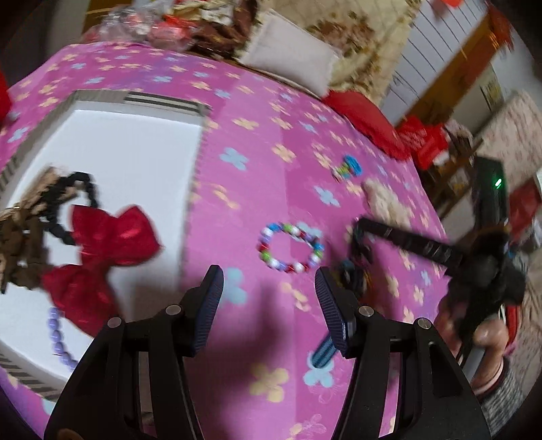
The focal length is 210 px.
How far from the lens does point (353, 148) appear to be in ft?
1.620

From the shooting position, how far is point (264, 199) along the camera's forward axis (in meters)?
0.244

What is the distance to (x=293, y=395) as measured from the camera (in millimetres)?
133

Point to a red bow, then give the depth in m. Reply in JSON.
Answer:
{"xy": [105, 244], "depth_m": 0.116}

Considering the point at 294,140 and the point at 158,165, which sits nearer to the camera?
the point at 158,165

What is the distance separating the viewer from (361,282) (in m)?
0.220

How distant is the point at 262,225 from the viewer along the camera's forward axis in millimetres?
221

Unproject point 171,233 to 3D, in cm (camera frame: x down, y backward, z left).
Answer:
(1.1, -16.9, 8.5)

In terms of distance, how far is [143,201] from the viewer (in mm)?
171

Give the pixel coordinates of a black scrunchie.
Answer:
(85,183)

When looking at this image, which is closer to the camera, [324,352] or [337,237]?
[324,352]

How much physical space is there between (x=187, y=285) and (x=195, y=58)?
61.9 cm

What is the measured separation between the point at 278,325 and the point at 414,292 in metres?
0.280

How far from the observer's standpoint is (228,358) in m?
0.135

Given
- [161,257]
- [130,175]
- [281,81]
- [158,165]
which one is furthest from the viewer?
[281,81]

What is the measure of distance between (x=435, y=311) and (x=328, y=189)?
1.113ft

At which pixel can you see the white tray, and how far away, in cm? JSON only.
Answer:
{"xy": [136, 152], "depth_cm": 19.3}

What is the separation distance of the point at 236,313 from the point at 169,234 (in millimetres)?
89

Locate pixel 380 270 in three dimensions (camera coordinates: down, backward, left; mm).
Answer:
(74, -272, -168)

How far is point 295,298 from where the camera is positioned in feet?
0.626
